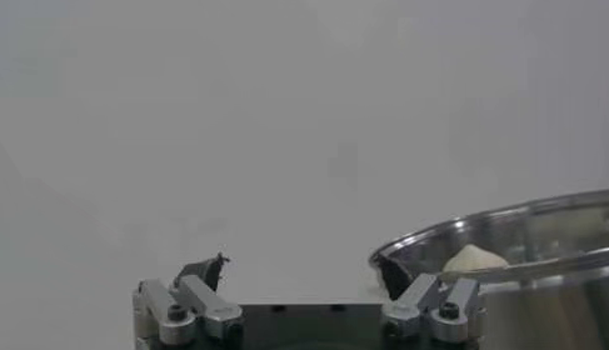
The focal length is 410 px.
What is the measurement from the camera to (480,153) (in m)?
0.747

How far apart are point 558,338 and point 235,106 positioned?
0.531 metres

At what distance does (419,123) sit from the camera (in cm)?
72.6

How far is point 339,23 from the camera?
2.313 feet

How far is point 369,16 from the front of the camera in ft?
2.348

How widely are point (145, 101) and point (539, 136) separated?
70.0cm

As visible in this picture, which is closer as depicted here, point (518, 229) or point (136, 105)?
point (518, 229)

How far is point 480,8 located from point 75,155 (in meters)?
0.749

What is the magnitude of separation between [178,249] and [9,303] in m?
0.273

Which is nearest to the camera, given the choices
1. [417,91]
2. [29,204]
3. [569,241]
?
[569,241]

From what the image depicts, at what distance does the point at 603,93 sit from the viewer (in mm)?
814

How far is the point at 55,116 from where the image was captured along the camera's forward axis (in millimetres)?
625

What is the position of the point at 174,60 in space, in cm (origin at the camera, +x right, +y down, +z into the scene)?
(-21.3, -18.7, 65.6)

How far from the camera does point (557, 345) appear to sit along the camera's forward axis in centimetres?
27.5

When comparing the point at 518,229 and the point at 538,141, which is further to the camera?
the point at 538,141

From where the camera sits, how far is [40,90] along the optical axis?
62.1 cm

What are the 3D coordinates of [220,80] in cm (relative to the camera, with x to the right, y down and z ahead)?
(-13.9, -15.5, 66.8)

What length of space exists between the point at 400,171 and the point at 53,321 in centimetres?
61.5

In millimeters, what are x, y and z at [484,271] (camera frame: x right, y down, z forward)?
(125, 67, 294)

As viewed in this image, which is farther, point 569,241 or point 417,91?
point 417,91

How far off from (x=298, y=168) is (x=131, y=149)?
0.890ft

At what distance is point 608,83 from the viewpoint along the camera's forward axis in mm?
818

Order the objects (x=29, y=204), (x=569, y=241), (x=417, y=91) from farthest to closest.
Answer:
(x=417, y=91) → (x=29, y=204) → (x=569, y=241)
